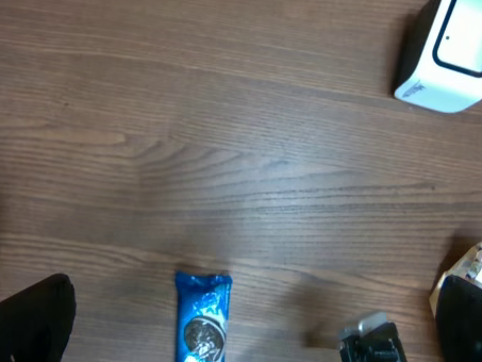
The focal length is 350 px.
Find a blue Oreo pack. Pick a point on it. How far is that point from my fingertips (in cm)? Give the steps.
Where the fingertips would meet: at (248, 294), depth ≈ 9.5 cm
Blue Oreo pack: at (203, 292), depth ≈ 36.1 cm
Forward = object depth − fingertip depth = 36.1 − 9.5 = 26.6 cm
Right of the fingertips ≈ -4.9 cm
Down from the fingertips ≈ 9.2 cm
Straight-line distance = √(forward² + right² + down²) = √(26.6² + (-4.9)² + 9.2²) = 28.6 cm
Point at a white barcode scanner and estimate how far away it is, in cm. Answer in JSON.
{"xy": [461, 32], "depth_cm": 36.2}
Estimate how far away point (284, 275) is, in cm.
39.6
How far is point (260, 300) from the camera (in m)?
0.39
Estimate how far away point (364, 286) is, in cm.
40.6
